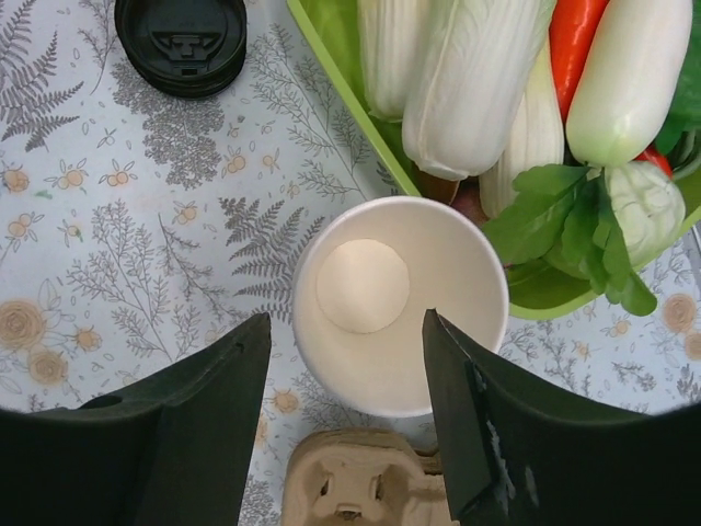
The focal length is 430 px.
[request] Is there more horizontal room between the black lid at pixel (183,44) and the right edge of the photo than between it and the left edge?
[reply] yes
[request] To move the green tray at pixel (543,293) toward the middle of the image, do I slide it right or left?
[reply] left
